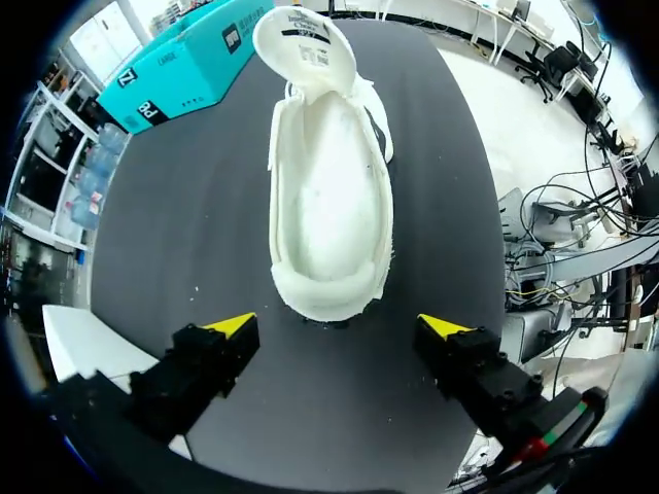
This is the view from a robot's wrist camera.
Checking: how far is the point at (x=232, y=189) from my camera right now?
230 mm.

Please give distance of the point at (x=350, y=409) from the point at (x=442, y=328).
164 mm.

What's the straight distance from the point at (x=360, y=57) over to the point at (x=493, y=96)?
1959 mm.

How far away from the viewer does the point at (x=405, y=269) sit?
200 mm.

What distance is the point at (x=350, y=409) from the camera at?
172 mm.

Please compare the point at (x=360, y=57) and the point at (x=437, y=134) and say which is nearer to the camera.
The point at (x=437, y=134).

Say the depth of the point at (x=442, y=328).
80 mm.

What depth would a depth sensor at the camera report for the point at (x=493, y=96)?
1223 mm.

